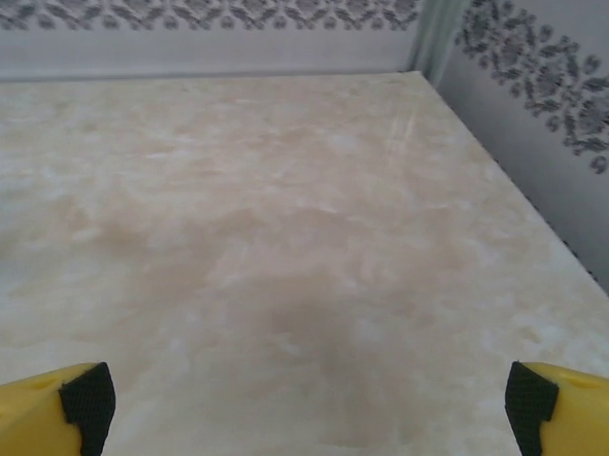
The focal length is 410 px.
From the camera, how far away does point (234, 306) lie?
0.257m

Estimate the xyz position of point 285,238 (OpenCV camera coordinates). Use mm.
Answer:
(-14, 8, 299)

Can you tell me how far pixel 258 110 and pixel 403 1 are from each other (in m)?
0.234

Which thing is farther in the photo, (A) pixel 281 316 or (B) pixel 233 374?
(A) pixel 281 316

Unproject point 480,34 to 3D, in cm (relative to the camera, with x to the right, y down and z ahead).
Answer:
(19.6, -21.6, 44.7)

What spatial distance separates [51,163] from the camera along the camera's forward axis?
329 millimetres

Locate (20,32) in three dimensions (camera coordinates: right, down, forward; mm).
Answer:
(-282, -195, 403)

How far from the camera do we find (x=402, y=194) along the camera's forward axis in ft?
1.139

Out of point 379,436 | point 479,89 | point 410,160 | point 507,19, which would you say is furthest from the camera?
point 479,89

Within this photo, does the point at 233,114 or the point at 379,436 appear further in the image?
the point at 233,114

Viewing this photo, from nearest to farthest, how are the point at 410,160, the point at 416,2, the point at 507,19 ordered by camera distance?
the point at 410,160 → the point at 507,19 → the point at 416,2

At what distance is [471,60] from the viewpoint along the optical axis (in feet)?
1.527

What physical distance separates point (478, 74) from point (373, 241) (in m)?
0.278

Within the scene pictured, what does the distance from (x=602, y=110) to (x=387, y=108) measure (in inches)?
7.67

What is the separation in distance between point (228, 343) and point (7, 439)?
17.9cm

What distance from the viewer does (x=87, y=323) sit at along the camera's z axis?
0.783 ft

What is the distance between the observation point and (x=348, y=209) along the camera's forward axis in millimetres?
328

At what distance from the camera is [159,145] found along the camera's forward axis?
14.07 inches

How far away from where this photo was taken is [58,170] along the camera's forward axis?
1.063 feet

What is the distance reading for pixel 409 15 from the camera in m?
0.493

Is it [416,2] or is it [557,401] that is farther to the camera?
[416,2]

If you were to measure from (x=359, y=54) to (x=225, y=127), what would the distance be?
228 mm

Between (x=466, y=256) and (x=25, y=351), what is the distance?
0.293 metres
